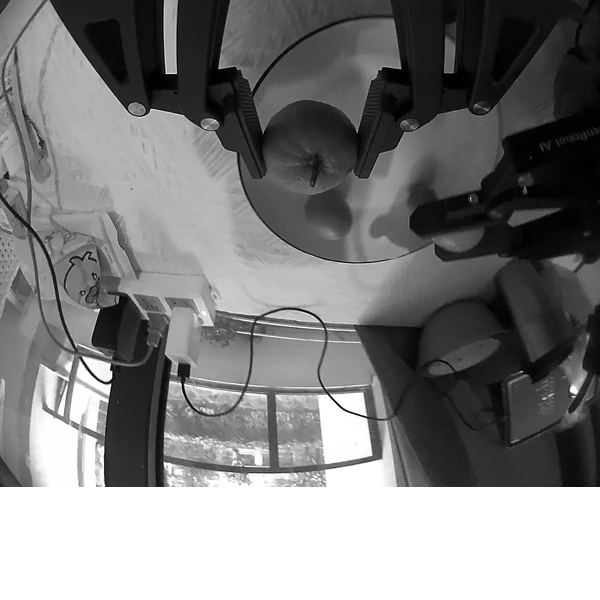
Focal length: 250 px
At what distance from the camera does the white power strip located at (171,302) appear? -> 0.242 meters
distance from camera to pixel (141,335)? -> 0.275 meters
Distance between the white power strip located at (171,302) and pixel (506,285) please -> 0.423 meters
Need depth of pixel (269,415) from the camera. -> 1.417 meters
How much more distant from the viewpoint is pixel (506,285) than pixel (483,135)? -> 0.130 meters
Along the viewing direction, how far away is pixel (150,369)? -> 0.267 meters
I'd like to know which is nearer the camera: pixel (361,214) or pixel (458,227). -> Pixel (458,227)
